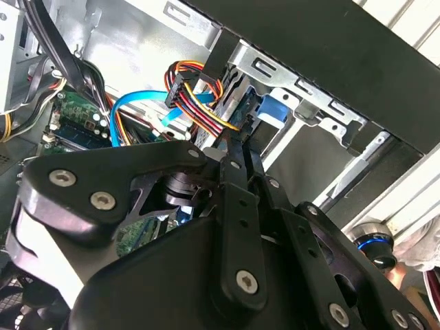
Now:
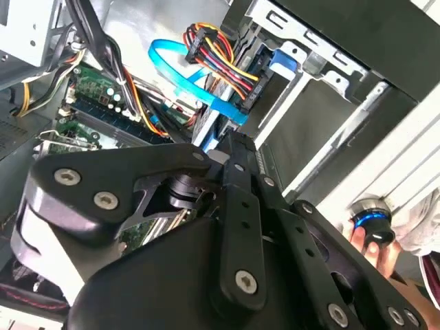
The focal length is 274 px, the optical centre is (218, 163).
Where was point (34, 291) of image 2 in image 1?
[15, 328]
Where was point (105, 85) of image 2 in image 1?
[91, 110]
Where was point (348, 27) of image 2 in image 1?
[345, 77]
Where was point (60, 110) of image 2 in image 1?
[44, 136]
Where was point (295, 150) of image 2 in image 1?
[291, 184]
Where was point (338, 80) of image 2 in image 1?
[335, 127]
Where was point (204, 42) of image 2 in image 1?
[183, 88]
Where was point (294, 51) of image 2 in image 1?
[285, 97]
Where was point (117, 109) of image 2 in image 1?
[104, 135]
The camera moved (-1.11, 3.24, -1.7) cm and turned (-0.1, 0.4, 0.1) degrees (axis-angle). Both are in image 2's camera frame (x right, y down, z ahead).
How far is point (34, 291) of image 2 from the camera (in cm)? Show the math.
Same point in image 1: (15, 328)
Lens distortion: small
Without the rotation = (15, 328) rotated by (0.1, -0.4, -0.1) degrees = (13, 329)
Disparity in y = 329 - 291 = 38 px
Pixels from centre = 329 - 163 = 166 px
Depth = (focal length * move down - pixels from centre * move ahead) / disparity = (274 * 3.24 - 166 * (-1.7)) / 38 = (887.76 - (-282.2)) / 38 = 1169.96 / 38 = 30.8 cm
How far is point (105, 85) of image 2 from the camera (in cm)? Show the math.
Same point in image 1: (91, 110)
Lens distortion: small
Without the rotation = (91, 110) rotated by (0.1, -0.4, -0.1) degrees = (89, 110)
Disparity in y = 110 - 85 = 25 px
Pixels from centre = 110 - 163 = -53 px
Depth = (focal length * move down - pixels from centre * move ahead) / disparity = (274 * 3.24 - (-53) * (-1.7)) / 25 = (887.76 - 90.1) / 25 = 797.66 / 25 = 31.9 cm
